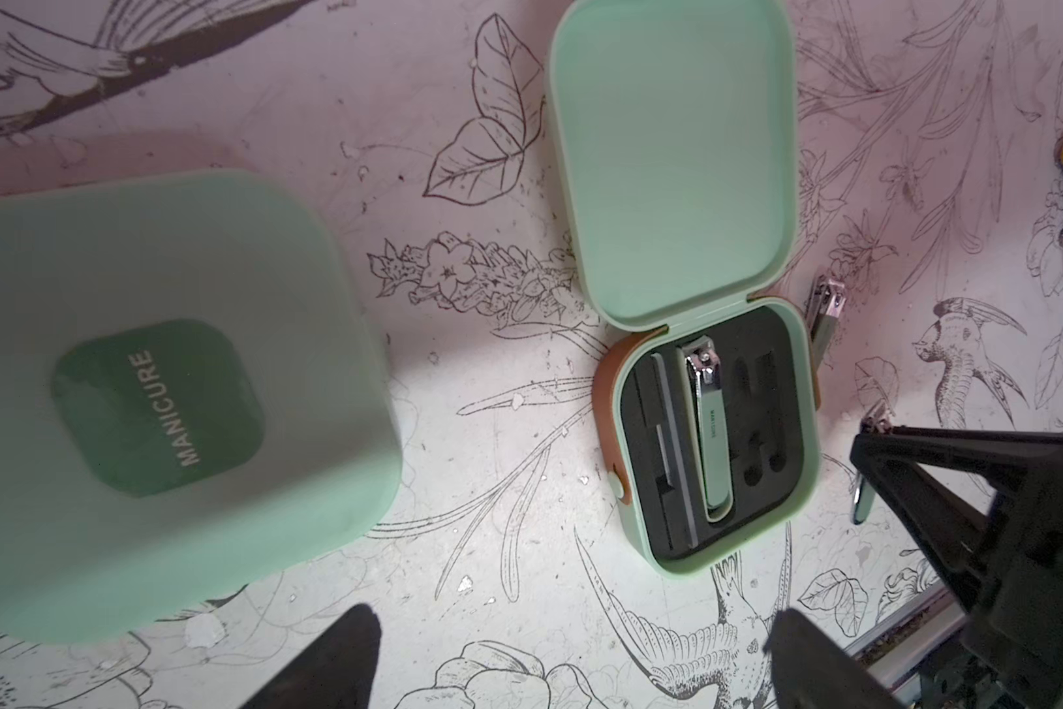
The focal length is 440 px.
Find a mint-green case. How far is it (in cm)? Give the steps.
Location: (188, 444)
Edge pixels: (142, 179), (195, 602)
Apparent span = √((195 − 142)² + (602 − 179)²) = 426 px
True span ≈ 10.8 cm
Depth = focal length × true span / apparent span = 440 × 10.8 / 426 = 11.2 cm
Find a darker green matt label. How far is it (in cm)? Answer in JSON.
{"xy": [153, 395], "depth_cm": 11.6}
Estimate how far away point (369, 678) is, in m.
0.092
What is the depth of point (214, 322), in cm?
11.9
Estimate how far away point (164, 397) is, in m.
0.117
